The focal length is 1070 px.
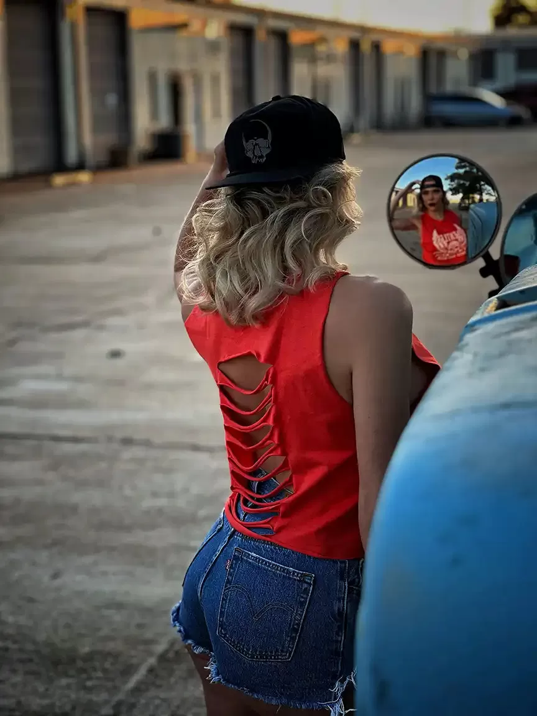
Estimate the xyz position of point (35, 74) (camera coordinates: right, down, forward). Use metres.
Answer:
(-5.64, -6.85, 25.91)

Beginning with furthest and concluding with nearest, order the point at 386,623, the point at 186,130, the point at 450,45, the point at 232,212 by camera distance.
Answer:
the point at 450,45 → the point at 186,130 → the point at 232,212 → the point at 386,623

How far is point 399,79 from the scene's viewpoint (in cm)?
5275

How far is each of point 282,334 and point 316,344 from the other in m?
0.09

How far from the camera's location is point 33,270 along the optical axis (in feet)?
40.1

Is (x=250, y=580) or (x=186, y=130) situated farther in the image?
(x=186, y=130)

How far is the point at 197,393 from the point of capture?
23.9ft

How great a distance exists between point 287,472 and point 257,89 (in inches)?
1414

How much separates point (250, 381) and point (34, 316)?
313 inches

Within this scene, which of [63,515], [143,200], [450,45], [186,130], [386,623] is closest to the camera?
[386,623]

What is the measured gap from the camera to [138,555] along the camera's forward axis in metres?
4.67

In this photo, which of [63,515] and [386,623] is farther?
[63,515]

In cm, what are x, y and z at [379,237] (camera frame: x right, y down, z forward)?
(149, -162, 1440)

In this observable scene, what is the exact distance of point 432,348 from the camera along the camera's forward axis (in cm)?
786

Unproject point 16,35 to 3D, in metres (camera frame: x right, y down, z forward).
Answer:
(-5.94, -7.60, 25.28)

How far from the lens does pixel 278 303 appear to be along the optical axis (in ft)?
6.46

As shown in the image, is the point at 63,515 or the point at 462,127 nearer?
the point at 63,515

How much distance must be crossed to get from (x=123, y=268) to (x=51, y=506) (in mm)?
7212

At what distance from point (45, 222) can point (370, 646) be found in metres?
16.1

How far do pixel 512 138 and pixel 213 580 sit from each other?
34.4 meters

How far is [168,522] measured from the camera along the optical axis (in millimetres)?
5043

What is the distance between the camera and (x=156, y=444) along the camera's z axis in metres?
6.17

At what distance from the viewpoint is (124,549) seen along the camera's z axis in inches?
187
